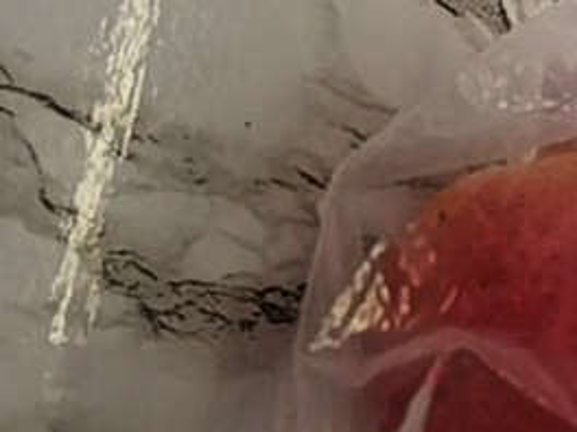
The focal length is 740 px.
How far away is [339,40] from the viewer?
0.395 feet

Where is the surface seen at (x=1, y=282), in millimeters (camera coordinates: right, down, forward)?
(-40, 10, 98)

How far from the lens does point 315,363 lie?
0.391 ft

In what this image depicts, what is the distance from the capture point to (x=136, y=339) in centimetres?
10.8

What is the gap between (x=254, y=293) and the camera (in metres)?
0.12

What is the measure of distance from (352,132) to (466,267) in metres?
0.03

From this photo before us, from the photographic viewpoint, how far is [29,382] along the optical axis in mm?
100

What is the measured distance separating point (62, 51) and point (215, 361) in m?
0.05

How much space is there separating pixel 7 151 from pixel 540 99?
9.9cm

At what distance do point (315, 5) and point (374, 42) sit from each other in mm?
13

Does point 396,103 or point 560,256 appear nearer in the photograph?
point 560,256

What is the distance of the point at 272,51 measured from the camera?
115 millimetres

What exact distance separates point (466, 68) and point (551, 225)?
43 millimetres

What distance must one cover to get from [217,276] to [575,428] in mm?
58

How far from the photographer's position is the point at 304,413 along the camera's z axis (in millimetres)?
119

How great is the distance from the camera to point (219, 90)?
0.11 metres

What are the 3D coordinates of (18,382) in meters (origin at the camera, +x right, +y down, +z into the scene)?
(-0.039, 0.024, 0.100)

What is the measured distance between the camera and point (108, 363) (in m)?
0.11

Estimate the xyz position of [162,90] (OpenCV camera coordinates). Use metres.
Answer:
(-0.019, -0.019, 0.107)
